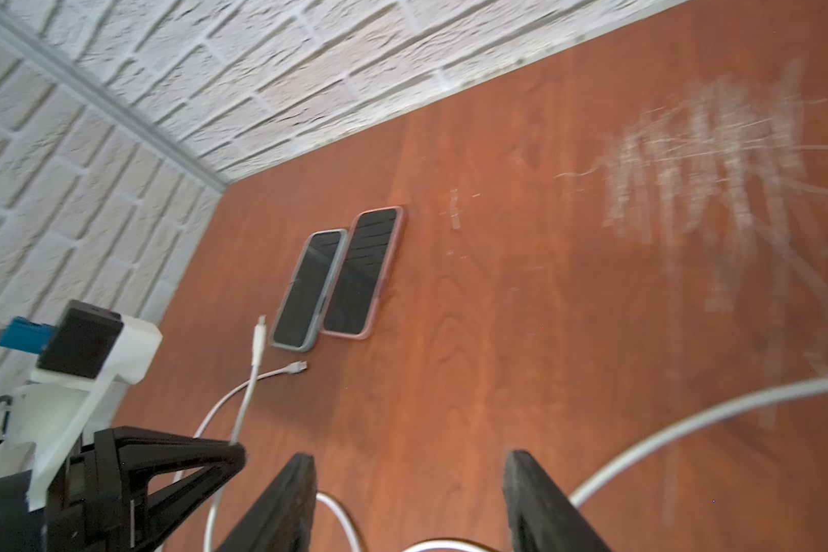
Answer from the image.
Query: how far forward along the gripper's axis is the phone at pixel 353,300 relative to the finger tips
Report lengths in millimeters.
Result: ~267 millimeters
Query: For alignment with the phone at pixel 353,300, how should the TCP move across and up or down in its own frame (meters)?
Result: Left by 0.070 meters, down by 0.103 meters
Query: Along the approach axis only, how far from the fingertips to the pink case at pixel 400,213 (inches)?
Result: ~13.1 inches
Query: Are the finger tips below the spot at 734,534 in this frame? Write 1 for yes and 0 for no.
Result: 0
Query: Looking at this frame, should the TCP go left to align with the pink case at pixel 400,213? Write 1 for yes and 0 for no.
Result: 1
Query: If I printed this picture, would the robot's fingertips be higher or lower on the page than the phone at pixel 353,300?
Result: Lower
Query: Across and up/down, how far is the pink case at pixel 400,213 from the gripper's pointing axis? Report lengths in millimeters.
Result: Left by 20 millimeters, down by 30 millimeters
